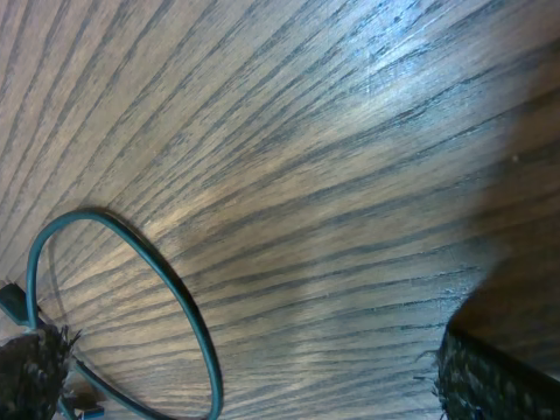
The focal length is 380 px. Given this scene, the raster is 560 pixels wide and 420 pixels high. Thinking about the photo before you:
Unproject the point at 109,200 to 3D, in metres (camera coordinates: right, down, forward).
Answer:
(-0.064, -0.004, 0.138)

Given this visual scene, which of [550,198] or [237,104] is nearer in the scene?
[550,198]

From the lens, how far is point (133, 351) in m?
0.17

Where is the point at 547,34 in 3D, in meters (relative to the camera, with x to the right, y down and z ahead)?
(0.046, -0.031, 0.068)

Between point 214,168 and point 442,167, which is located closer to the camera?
point 442,167

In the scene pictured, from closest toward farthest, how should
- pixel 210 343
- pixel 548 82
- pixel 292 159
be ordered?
pixel 548 82 < pixel 292 159 < pixel 210 343

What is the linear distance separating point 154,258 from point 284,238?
0.186 ft

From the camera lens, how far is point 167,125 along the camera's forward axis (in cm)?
11.3

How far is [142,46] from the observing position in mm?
106

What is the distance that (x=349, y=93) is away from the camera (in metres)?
0.09

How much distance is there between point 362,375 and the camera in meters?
0.12

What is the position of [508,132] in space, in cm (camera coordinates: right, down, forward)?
(4.4, -1.5, 7.6)

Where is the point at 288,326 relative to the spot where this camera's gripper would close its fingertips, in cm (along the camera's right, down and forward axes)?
(0.8, 0.3, 2.7)

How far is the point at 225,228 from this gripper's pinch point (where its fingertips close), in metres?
0.04

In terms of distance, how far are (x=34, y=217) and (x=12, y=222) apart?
0.02 metres

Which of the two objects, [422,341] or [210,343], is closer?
[422,341]

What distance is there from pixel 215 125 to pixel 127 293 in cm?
9.0

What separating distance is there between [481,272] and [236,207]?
65 mm

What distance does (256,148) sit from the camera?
0.335 ft

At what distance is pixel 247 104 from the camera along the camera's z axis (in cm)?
9.8

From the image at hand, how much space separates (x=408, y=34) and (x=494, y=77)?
1.8 centimetres

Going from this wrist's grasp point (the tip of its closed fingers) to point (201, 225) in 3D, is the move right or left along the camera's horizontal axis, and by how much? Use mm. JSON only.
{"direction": "left", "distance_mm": 20}

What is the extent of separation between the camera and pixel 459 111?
3.07 inches

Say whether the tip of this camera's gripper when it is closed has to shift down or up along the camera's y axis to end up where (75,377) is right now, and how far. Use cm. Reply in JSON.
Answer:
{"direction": "down", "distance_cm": 6.3}

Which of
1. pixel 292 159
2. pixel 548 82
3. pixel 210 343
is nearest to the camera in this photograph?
pixel 548 82

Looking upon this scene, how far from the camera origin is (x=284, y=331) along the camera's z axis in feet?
0.40

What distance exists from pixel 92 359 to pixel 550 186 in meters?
0.21
